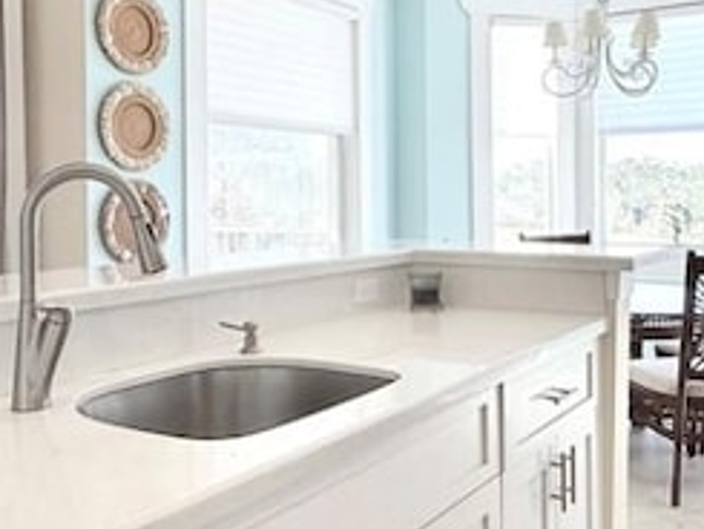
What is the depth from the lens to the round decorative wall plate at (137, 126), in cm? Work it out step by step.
Edges: (133, 81), (133, 171)
True span parallel to the image plane ≈ 37.0 cm
Span in the image = 171 - 81 = 90 px
Focal length ≈ 840 px
Depth = focal length × true span / span in the image = 840 × 37.0 / 90 = 345.3 cm
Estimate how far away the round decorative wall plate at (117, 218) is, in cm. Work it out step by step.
Edges: (134, 179), (134, 261)
True span parallel to the image plane ≈ 32.8 cm
Span in the image = 261 - 179 = 82 px
Depth = focal length × true span / span in the image = 840 × 32.8 / 82 = 336.0 cm
